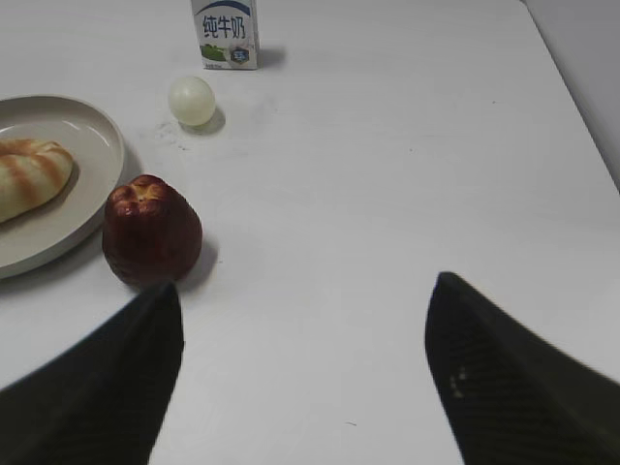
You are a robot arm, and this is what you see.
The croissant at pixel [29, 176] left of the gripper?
Yes

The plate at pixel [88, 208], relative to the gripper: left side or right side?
Easy: left.

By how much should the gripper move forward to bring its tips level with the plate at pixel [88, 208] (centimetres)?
The plate at pixel [88, 208]: 31 centimetres.

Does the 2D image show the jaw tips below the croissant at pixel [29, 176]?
Yes.

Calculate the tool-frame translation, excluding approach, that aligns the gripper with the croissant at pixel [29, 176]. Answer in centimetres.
The gripper should go 24 centimetres to the left and 7 centimetres down.

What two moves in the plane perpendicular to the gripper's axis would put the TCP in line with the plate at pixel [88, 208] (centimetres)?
To line the gripper up with the plate at pixel [88, 208] in its own frame, it should move 20 centimetres to the left and 10 centimetres down.

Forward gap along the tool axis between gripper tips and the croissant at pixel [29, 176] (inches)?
12 inches.

